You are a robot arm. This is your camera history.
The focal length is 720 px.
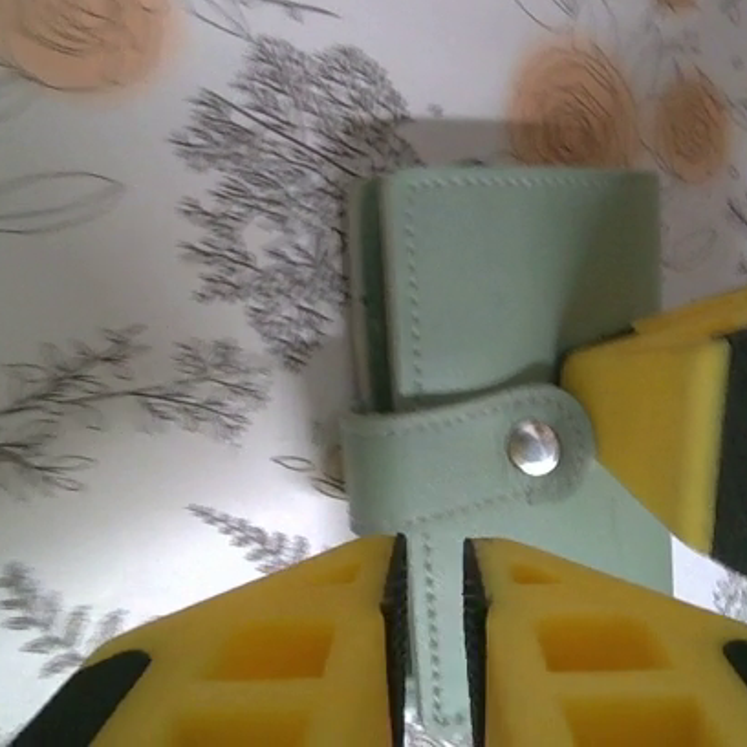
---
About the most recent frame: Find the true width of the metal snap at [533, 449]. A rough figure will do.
1cm
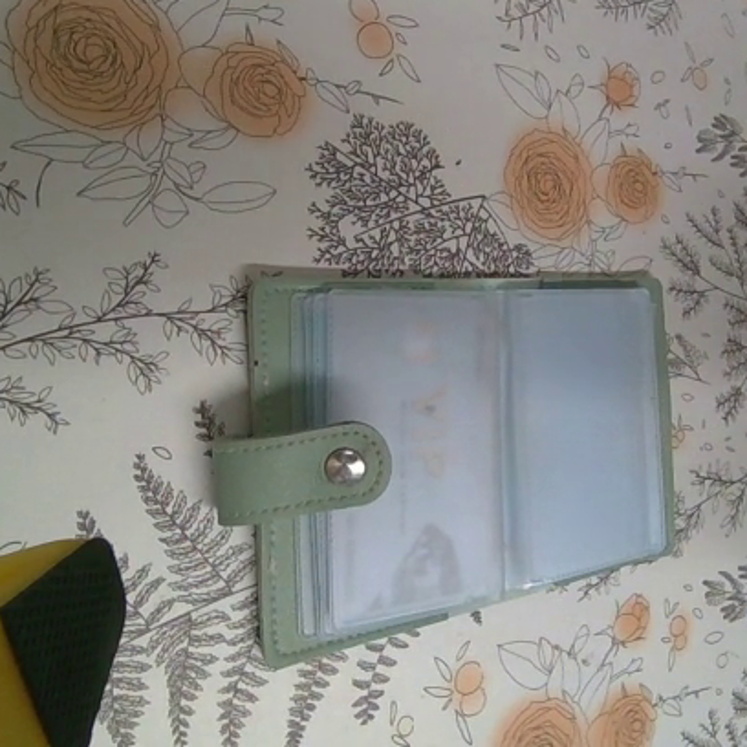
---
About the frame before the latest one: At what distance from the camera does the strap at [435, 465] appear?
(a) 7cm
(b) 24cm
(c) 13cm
(c)
